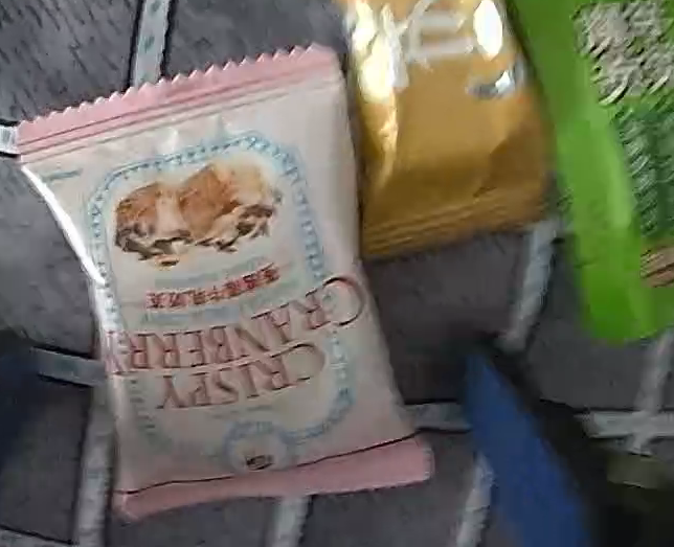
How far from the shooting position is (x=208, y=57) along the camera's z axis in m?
0.123

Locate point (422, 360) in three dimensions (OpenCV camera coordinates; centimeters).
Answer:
(1.8, 1.9, 13.8)

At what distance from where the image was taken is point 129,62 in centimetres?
12.1

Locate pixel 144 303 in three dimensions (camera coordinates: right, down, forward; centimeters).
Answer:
(-3.6, 0.6, 11.9)

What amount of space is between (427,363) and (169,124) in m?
0.073

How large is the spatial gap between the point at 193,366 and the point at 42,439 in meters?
0.043

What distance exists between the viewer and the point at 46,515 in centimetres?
13.3

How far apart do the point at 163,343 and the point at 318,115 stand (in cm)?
5.2

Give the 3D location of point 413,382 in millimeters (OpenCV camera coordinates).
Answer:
(17, 24, 139)

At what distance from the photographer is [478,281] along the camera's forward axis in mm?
137

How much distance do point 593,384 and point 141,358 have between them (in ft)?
0.331

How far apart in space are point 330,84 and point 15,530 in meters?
0.123

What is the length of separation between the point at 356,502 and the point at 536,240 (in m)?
0.069

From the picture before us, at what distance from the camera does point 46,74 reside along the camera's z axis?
11.8 cm

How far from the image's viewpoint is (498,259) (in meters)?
0.137

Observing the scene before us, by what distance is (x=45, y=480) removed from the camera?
132 millimetres

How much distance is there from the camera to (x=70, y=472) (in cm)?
13.2

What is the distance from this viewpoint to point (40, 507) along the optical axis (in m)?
0.132
